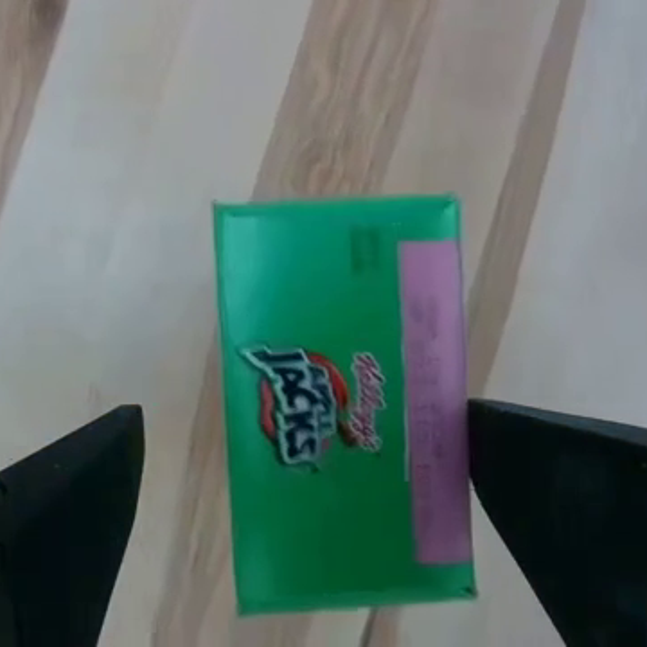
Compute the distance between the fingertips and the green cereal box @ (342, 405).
0.016 m
